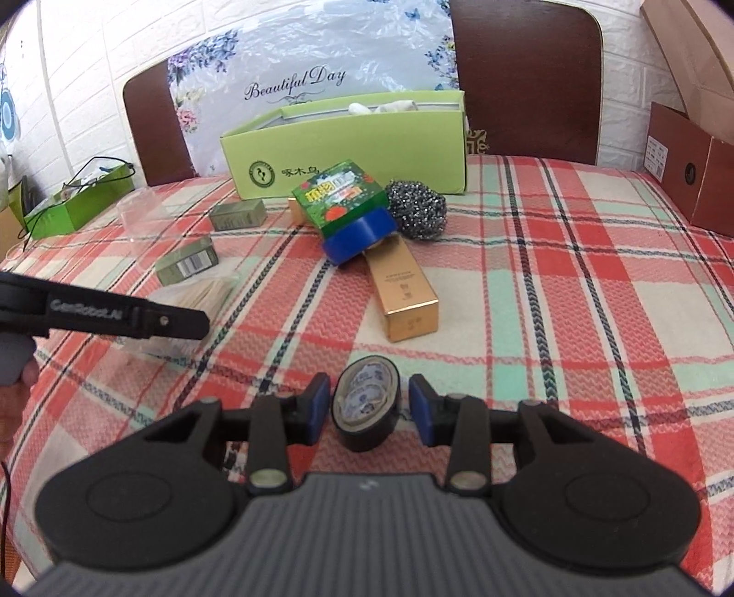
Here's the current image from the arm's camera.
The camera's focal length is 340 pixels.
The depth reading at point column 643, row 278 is 8 in.
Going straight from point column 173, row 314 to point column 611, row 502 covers 7 in.
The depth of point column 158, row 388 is 7 in.
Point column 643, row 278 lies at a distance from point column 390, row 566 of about 11 in.
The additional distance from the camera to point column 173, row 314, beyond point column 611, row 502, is 4 in.
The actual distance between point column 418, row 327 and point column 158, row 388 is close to 7 in.
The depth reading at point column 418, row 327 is 8 in.
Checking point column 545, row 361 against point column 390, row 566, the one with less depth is point column 390, row 566.
